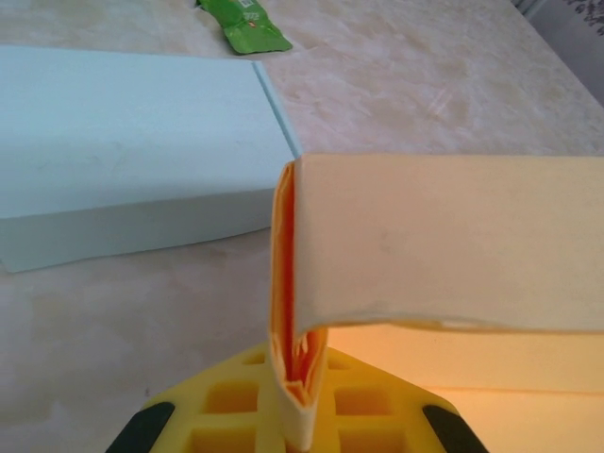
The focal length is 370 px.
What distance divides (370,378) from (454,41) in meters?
0.529

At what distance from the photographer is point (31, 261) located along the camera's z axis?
6.59 inches

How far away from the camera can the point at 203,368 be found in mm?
177

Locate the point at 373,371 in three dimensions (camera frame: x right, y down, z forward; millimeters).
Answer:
(16, 29, 76)

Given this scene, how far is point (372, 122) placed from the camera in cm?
32.6

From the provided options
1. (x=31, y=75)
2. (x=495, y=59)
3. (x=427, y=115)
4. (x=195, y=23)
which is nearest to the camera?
(x=31, y=75)

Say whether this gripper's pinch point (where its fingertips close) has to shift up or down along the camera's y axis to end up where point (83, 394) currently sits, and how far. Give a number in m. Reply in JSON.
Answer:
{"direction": "down", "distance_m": 0.035}

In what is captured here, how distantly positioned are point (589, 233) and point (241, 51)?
0.295 m

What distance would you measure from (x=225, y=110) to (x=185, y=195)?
2.51 inches

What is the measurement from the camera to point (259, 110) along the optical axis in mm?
220

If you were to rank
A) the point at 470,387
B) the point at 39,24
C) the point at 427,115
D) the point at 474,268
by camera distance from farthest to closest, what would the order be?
1. the point at 427,115
2. the point at 39,24
3. the point at 470,387
4. the point at 474,268

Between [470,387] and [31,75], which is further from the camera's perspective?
[31,75]

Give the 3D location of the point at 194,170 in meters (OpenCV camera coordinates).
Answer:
(-0.049, -0.029, 0.182)

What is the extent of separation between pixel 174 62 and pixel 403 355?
7.78 inches

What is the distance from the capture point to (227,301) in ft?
0.651

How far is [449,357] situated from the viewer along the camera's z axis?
0.407 ft

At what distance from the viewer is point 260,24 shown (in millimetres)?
323

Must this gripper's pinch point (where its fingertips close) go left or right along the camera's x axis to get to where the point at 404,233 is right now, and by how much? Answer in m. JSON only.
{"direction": "right", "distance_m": 0.016}

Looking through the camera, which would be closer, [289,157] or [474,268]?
[474,268]

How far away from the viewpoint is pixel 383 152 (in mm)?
310

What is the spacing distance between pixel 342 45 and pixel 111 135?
27.9 cm

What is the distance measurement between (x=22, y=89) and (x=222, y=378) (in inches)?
6.97

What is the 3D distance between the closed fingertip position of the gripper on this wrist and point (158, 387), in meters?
0.103

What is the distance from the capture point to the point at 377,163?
0.067 meters

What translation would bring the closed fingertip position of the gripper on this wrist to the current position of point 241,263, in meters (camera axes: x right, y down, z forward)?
(-0.032, -0.015, 0.119)

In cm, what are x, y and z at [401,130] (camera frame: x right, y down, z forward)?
(9.6, -9.0, 33.6)

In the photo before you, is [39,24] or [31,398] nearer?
[31,398]
